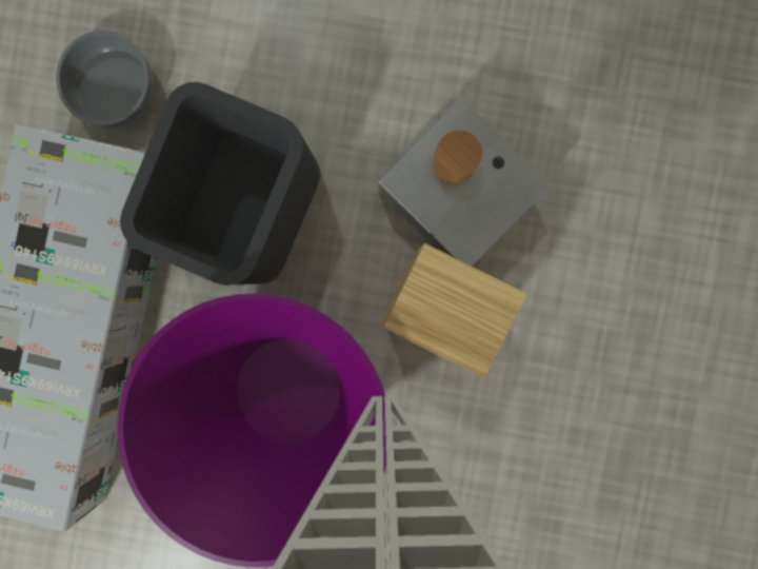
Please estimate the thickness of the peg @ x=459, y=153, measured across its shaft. 2.4 centimetres
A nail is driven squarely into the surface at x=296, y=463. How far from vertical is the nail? 63°
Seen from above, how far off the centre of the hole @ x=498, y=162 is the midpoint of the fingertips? 12.5 centimetres
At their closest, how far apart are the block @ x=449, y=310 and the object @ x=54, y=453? 15.0 centimetres
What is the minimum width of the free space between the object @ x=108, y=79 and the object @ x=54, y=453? 1.3 centimetres
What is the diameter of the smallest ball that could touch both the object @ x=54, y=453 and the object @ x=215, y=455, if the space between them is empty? 4.8 centimetres
